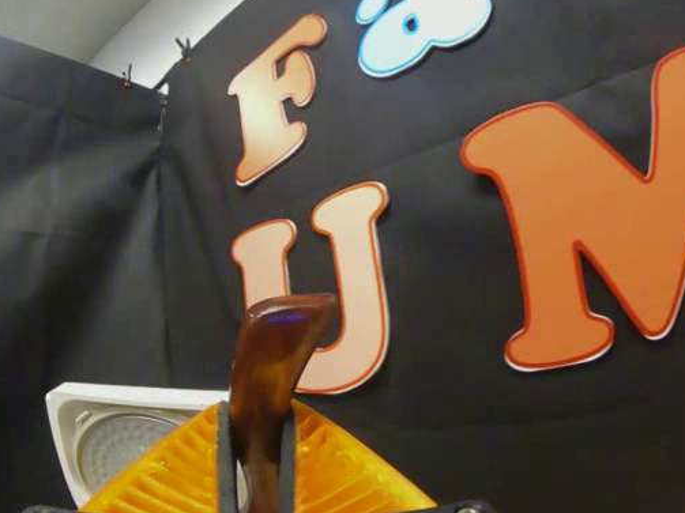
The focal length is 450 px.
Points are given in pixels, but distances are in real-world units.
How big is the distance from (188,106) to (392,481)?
1.113 metres

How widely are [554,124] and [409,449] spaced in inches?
19.18

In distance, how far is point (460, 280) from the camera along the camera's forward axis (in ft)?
1.667

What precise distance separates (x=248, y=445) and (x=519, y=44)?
56.1 centimetres

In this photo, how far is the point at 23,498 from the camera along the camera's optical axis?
58.5 centimetres

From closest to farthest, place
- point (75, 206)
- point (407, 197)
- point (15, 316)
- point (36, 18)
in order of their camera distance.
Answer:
1. point (407, 197)
2. point (15, 316)
3. point (75, 206)
4. point (36, 18)

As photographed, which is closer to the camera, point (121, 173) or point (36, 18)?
point (121, 173)

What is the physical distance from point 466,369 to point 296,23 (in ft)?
2.493

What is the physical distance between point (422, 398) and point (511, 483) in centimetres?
18.4

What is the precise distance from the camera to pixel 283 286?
27.04 inches

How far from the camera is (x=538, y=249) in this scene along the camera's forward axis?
447mm

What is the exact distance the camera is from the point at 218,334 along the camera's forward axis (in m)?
0.791

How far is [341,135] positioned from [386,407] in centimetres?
45.3

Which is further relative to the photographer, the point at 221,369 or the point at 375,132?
the point at 221,369

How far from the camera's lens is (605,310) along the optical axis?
1.298ft

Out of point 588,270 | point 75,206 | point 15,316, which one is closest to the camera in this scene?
point 588,270

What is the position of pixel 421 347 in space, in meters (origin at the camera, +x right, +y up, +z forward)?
(0.103, -0.131, 0.535)

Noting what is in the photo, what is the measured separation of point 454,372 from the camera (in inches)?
19.93

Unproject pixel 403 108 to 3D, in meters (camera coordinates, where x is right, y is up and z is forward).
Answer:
(0.093, 0.230, 0.571)

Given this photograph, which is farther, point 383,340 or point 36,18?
point 36,18

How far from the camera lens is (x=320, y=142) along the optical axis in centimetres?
66.9

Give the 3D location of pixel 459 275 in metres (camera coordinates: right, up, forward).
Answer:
(0.142, -0.028, 0.509)

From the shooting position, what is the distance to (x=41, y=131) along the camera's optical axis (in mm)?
894
